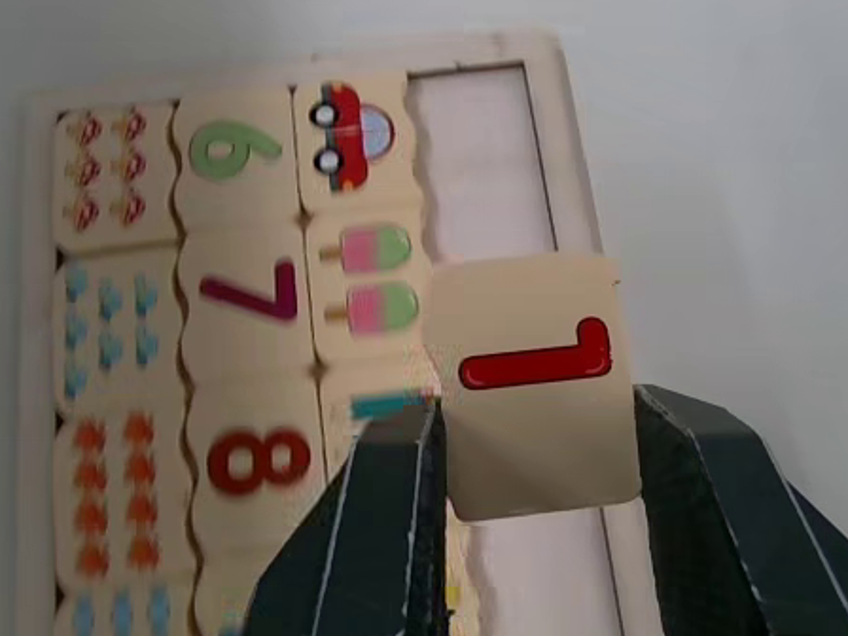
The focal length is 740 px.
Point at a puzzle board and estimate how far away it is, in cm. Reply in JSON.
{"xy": [239, 233], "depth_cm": 16.5}
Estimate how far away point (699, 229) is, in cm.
16.9
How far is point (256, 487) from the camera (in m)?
0.152
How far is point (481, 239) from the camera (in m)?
0.166
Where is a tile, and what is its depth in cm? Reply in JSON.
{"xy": [525, 332], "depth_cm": 9.8}
